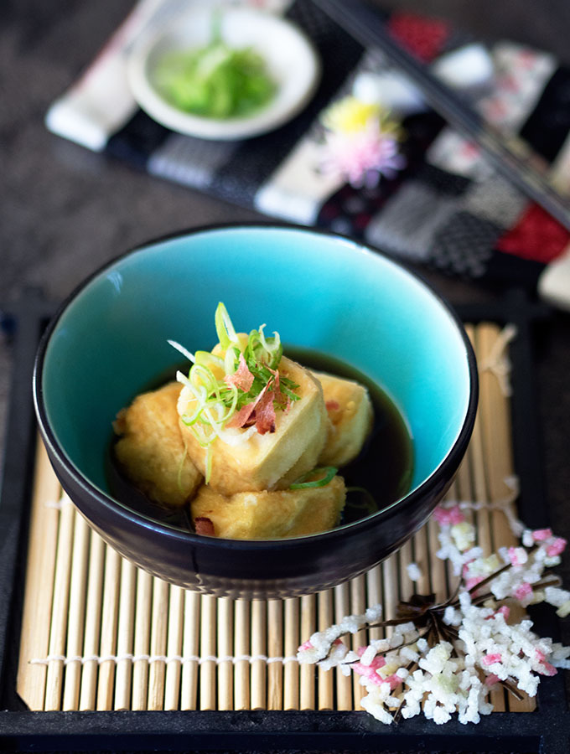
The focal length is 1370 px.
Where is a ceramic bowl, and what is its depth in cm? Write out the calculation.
Location: (305, 317)
Endpoints: (33, 388), (476, 384)
Apparent size = √((476 - 33)² + (388 - 384)²) = 443 px
True size ≈ 12.7 cm
Distance = focal length × true size / apparent size = 1370 × 12.7 / 443 = 39.3 cm
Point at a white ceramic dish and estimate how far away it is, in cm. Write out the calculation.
Location: (236, 33)
Endpoints: (127, 74), (318, 65)
Apparent size = √((318 - 127)² + (74 - 65)²) = 191 px
True size ≈ 7.6 cm
Distance = focal length × true size / apparent size = 1370 × 7.6 / 191 = 54.5 cm
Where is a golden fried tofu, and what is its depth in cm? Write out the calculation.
Location: (269, 511)
Endpoints: (192, 516), (343, 506)
Apparent size = √((343 - 192)² + (516 - 506)²) = 151 px
True size ≈ 4.0 cm
Distance = focal length × true size / apparent size = 1370 × 4.0 / 151 = 36.3 cm
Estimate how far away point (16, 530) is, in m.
0.398
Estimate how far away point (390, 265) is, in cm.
39.4
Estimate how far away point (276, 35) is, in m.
0.555
